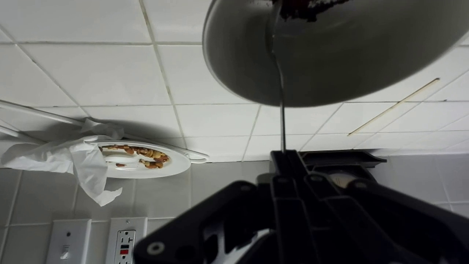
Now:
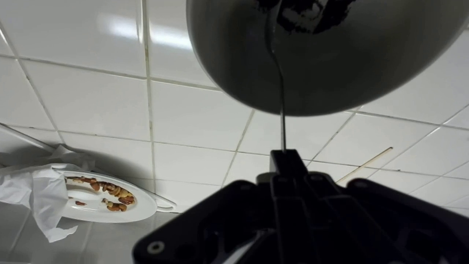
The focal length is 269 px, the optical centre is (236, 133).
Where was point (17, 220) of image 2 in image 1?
[71, 183]
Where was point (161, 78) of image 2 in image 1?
[167, 41]
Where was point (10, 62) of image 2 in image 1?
[10, 48]
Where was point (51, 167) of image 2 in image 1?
[84, 141]
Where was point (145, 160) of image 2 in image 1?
[171, 122]
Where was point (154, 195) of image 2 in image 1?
[186, 150]
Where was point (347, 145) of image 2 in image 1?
hidden
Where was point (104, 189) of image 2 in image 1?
[138, 153]
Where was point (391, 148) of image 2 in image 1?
[437, 79]
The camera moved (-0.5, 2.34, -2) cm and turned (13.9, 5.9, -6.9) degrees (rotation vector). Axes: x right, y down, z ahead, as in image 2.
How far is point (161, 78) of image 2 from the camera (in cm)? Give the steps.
Match in image 1: (167, 41)
Lens distortion: small
Without the rotation = (167, 41) rotated by (-13.9, -5.9, 6.9) degrees = (149, 99)
Parallax in y = 99 - 78 = 21 px
Pixels from centre = 99 - 133 = -34 px
Depth = (focal length * move down - pixels from centre * move ahead) / parallax = (269 * 2.34 - (-34) * (-2)) / 21 = (629.46 - 68) / 21 = 561.46 / 21 = 26.7 cm
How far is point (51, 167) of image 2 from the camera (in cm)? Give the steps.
Match in image 1: (84, 141)
Lens distortion: small
Without the rotation = (84, 141) rotated by (-13.9, -5.9, 6.9) degrees = (36, 189)
Parallax in y = 189 - 167 = 22 px
Pixels from centre = 189 - 133 = 56 px
Depth = (focal length * move down - pixels from centre * move ahead) / parallax = (269 * 2.34 - 56 * (-2)) / 22 = (629.46 - (-112)) / 22 = 741.46 / 22 = 33.7 cm
